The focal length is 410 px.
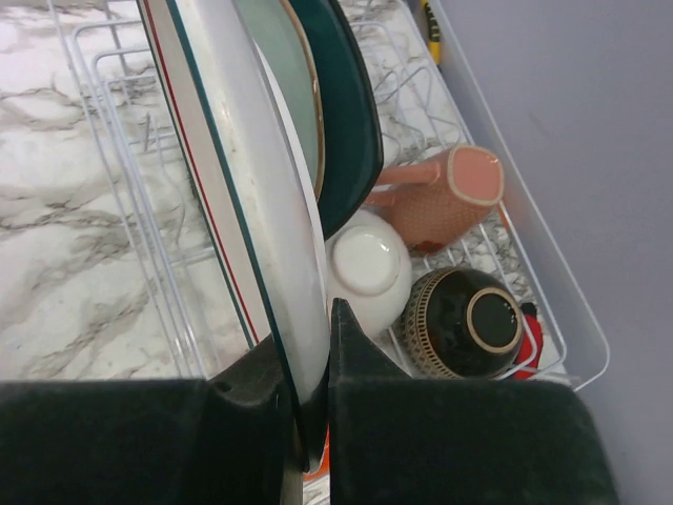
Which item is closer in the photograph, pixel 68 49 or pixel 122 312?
pixel 122 312

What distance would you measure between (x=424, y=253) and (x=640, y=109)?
0.702 feet

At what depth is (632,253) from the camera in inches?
14.83

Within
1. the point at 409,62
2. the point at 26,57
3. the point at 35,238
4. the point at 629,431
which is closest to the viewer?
the point at 35,238

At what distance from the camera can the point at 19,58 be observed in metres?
0.365

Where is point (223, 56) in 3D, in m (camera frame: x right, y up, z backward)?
(-0.021, 0.036, -0.074)

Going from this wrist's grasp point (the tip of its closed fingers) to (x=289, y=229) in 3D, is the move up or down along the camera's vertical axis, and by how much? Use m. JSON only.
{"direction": "up", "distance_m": 0.025}

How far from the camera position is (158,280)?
34.8cm

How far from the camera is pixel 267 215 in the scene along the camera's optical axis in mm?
79

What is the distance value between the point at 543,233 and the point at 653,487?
0.282 meters

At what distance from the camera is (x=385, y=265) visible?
315 millimetres

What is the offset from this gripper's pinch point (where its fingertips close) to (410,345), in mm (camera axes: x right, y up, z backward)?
(69, -60, -213)

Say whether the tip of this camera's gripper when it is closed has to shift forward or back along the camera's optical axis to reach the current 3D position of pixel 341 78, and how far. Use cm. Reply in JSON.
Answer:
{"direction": "forward", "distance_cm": 7.1}

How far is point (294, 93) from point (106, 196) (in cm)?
22.8

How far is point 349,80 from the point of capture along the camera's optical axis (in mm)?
219

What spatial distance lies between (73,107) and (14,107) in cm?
4.4

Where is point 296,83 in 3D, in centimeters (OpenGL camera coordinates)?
(-2.3, 9.1, -21.9)

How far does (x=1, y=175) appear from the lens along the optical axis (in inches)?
13.22

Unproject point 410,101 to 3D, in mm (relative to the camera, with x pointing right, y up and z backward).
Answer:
(84, 180, -483)

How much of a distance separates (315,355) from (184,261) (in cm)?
29.9

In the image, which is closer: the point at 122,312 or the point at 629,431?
the point at 122,312

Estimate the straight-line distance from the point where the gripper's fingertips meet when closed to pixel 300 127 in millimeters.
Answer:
115

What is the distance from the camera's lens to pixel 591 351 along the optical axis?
17.34 inches

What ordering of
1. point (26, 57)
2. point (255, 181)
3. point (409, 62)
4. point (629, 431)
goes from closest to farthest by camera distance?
point (255, 181) → point (26, 57) → point (629, 431) → point (409, 62)

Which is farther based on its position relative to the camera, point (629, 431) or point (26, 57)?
point (629, 431)

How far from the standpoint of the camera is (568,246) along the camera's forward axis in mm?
435

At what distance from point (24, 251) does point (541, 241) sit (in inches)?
19.67
